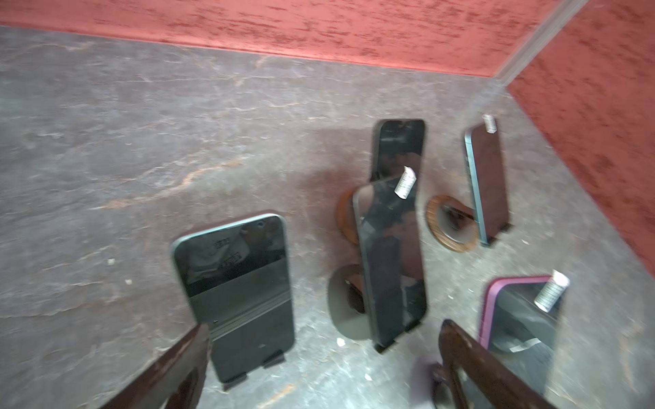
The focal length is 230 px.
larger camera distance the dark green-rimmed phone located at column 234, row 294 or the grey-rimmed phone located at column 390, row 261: the grey-rimmed phone
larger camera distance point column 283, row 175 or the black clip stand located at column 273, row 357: point column 283, row 175
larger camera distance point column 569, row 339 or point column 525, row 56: point column 525, row 56
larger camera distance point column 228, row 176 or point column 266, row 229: point column 228, row 176
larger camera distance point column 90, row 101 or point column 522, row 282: point column 90, row 101
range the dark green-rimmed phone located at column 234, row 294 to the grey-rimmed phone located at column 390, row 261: 135mm
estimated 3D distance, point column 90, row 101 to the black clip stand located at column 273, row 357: 402mm
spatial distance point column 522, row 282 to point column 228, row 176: 332mm
